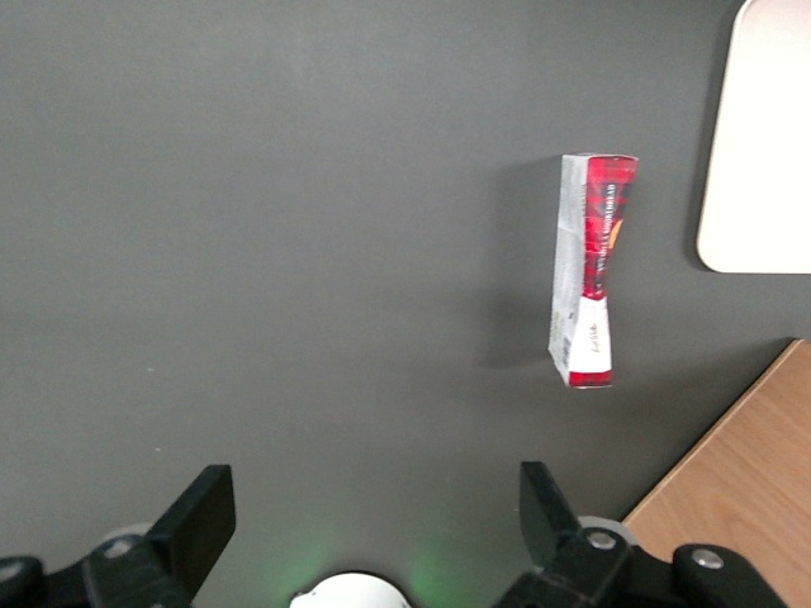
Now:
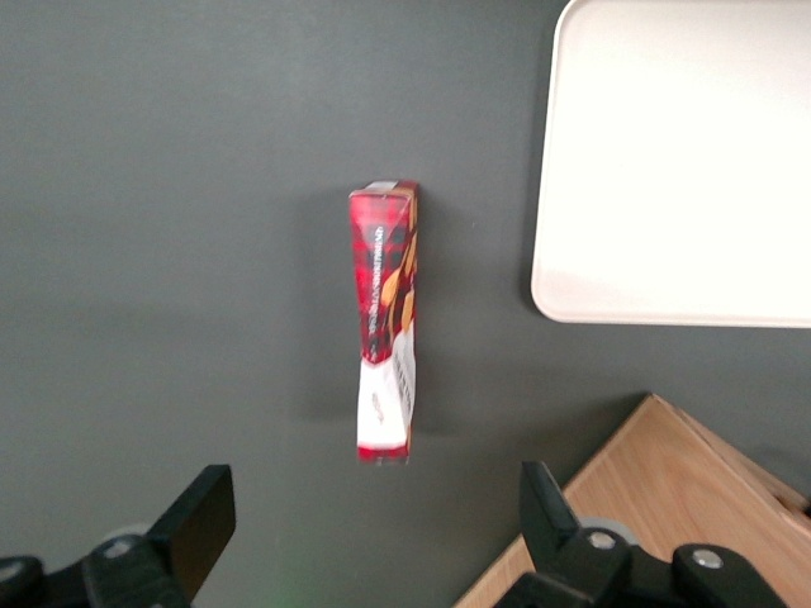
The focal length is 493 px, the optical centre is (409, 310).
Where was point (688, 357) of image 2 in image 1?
out of view
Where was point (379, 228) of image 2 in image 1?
[611, 185]
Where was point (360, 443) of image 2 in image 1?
[572, 370]
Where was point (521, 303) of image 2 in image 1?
[683, 256]
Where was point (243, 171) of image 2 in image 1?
[455, 147]
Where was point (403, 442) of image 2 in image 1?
[608, 370]
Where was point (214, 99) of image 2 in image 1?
[436, 87]
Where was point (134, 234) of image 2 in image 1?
[356, 204]
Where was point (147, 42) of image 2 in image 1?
[385, 41]
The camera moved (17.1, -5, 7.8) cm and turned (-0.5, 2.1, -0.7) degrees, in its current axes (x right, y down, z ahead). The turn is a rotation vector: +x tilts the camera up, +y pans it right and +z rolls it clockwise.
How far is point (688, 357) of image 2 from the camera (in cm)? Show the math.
Match in image 1: out of view, so can't triangulate
Estimated depth ≈ 45.8 cm
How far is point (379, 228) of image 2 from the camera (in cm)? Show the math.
Match in image 1: (611, 185)
Lens distortion: small
Corrected for the turn = (611, 185) rotated by (0.5, -2.1, 0.7) degrees = (592, 185)
Disparity in x = 592 - 379 = 213 px
Pixels from centre = 592 - 409 = 183 px
Depth = (focal length × move right - pixels from centre × move ahead) / disparity = (493 × 17.1 - 183 × 7.8) / 213 = (8430.3 - 1427.4) / 213 = 7002.9 / 213 = 32.9 cm
